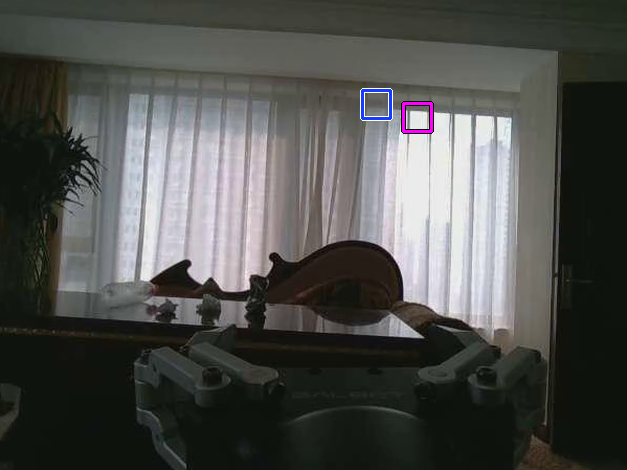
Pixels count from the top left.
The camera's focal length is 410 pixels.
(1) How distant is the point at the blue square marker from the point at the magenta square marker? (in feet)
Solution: Close to 1.1 ft.
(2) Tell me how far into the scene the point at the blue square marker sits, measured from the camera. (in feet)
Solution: The depth is 10.6 ft.
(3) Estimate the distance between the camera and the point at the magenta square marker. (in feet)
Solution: Approximately 10.6 ft.
